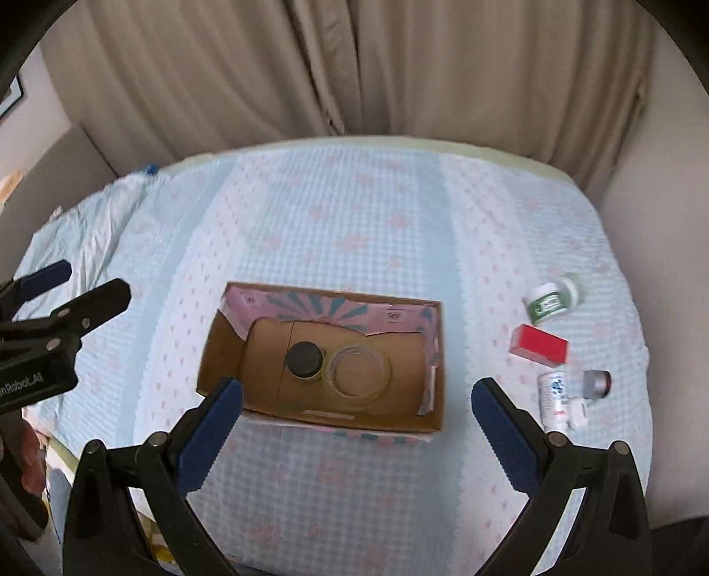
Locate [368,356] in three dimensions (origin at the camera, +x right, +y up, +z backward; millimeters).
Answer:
(21, -81, -408)

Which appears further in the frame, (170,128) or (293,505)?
(170,128)

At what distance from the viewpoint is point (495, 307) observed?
43.0 centimetres

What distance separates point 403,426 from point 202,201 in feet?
2.33

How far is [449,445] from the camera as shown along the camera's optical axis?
0.34 meters

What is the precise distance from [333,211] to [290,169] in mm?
212

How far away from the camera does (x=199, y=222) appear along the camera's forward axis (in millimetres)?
581

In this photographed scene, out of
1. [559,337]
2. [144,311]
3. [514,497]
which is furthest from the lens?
[144,311]

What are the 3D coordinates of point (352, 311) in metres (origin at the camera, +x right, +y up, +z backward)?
(-0.004, -0.012, -0.377)

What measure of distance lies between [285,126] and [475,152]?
593 millimetres

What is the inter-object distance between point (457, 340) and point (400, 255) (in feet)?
0.60

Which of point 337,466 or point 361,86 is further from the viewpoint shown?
point 361,86

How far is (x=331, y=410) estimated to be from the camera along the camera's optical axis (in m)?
0.37

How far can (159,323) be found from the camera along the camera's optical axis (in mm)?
461

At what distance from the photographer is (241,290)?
377mm

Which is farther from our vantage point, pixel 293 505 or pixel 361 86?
pixel 361 86

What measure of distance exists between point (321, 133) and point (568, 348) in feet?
2.85

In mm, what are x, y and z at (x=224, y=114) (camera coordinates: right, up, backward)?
(-423, 614, -657)

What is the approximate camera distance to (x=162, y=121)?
65.0cm

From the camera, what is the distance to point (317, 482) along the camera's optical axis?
1.066 feet

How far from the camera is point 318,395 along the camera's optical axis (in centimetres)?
38.6

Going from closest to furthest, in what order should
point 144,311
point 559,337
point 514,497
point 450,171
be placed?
1. point 514,497
2. point 559,337
3. point 144,311
4. point 450,171

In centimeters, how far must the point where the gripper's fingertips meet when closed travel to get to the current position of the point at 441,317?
23.0

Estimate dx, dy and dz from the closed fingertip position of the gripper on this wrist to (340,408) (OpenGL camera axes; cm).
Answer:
(-2.2, -11.7, -24.3)

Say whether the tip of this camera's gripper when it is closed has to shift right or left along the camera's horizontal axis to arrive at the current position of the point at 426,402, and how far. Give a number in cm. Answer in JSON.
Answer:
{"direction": "right", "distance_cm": 9.4}

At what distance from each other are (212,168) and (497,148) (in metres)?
0.89

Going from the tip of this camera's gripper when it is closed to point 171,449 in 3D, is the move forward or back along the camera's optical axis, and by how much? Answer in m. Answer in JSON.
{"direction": "back", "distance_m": 0.069}
